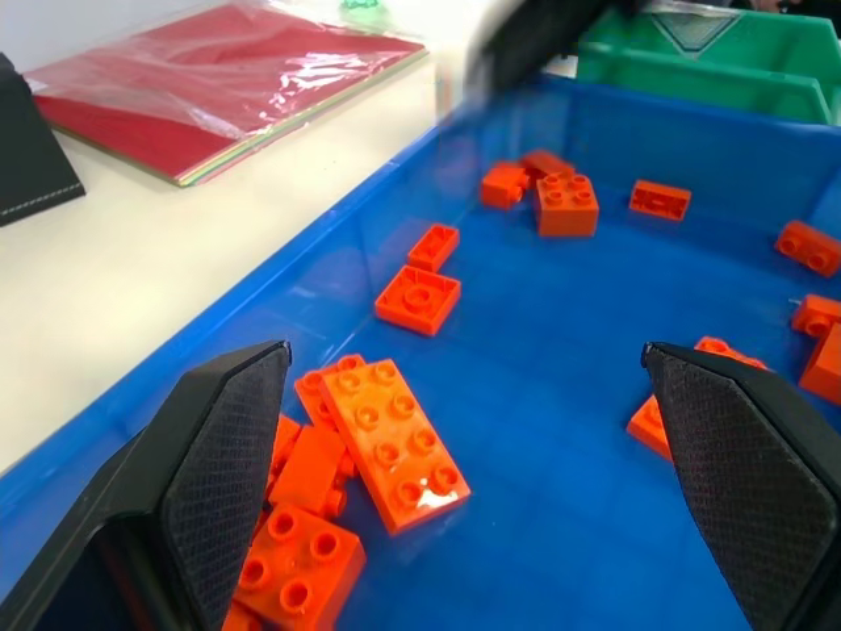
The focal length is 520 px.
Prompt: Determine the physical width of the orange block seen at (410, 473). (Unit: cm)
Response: About 3.0 cm.

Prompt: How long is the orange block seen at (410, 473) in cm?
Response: About 6.1 cm.

